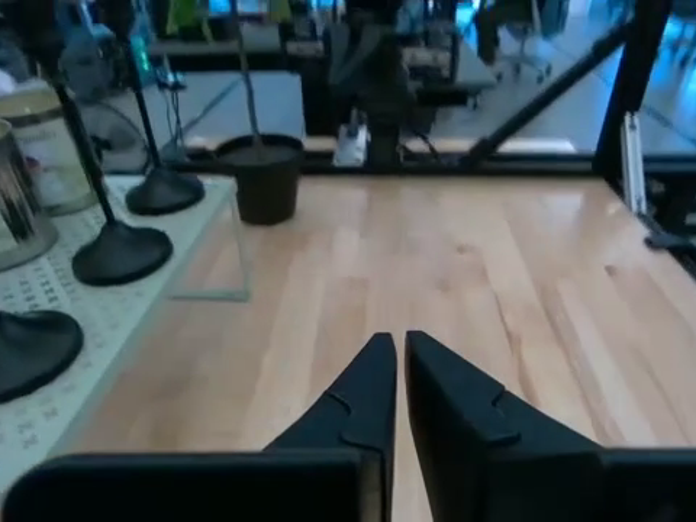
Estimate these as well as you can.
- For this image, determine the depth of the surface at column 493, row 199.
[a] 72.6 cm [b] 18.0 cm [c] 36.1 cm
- [a]
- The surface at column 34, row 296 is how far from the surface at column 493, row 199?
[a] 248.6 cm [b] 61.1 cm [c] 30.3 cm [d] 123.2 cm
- [b]
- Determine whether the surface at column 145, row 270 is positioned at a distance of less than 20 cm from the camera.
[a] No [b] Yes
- [a]
